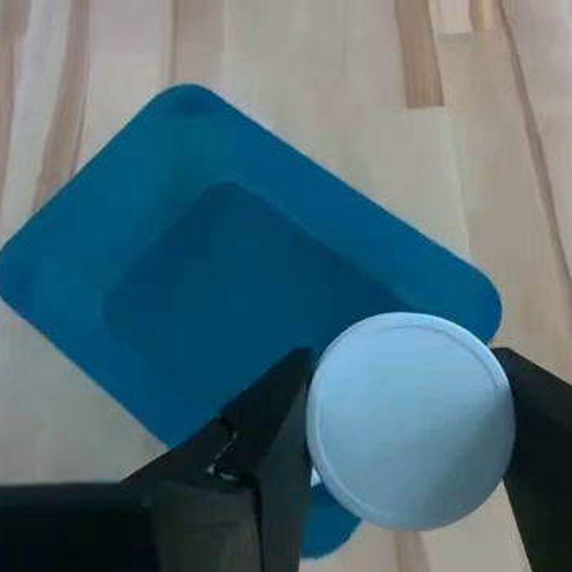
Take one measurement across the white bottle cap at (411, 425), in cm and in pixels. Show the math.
Physical span ≈ 3.5 cm
Opposite edges: (411, 314), (411, 529)
Span in pixels = 529 - 314 = 215 px
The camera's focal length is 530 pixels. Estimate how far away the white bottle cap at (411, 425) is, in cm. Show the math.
Depth = focal length × physical span / span in pixels = 530 × 3.5 / 215 = 8.6 cm
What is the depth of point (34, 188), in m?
0.31
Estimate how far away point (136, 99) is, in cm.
32.3
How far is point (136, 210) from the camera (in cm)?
27.0
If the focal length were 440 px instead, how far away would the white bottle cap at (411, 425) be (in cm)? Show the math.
Depth = focal length × physical span / span in pixels = 440 × 3.5 / 215 = 7.2 cm
